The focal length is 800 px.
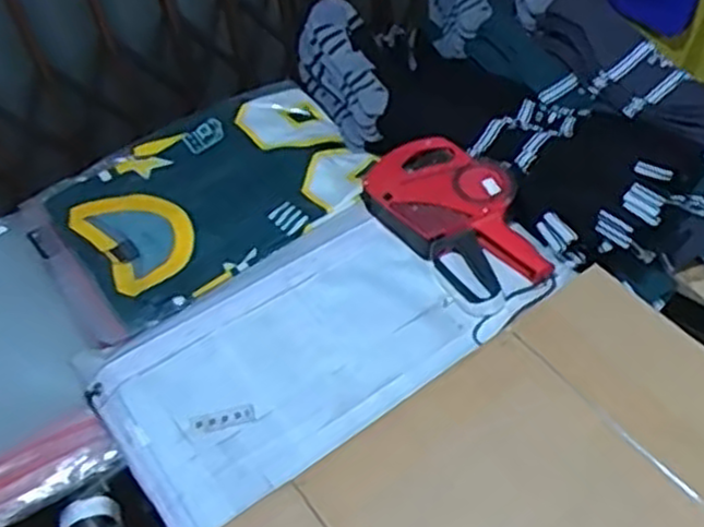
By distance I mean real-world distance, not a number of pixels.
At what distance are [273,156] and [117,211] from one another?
0.201 meters

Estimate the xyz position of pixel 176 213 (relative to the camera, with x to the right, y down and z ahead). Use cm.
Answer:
(-21.0, -6.0, 97.6)

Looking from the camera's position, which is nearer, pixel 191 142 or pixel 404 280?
pixel 404 280

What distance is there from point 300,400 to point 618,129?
1.598ft

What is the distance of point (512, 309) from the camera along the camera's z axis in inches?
32.08

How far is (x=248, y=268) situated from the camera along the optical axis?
902mm

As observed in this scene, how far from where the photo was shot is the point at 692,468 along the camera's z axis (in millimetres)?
681

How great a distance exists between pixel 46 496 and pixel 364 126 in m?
0.555

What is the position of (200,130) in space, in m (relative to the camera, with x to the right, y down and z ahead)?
(-0.196, -0.172, 1.054)

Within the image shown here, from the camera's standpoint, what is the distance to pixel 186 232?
95.1cm

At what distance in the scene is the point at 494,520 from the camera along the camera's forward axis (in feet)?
2.213

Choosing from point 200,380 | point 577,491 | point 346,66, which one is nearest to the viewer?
point 577,491

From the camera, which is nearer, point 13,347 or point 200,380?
point 200,380

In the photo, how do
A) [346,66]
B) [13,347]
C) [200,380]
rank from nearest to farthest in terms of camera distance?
[200,380] → [13,347] → [346,66]

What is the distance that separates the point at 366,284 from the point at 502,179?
0.194 meters

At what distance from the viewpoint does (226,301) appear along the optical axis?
2.832 ft

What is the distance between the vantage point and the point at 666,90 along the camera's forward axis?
3.528 ft

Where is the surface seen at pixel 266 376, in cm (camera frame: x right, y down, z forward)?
(-8.4, 11.2, 80.0)

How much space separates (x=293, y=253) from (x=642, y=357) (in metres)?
0.385

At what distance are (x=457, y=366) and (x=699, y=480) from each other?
0.234 metres

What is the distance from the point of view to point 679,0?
143.0 centimetres

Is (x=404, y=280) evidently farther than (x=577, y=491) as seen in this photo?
Yes

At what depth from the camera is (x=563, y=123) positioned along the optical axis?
3.383 ft
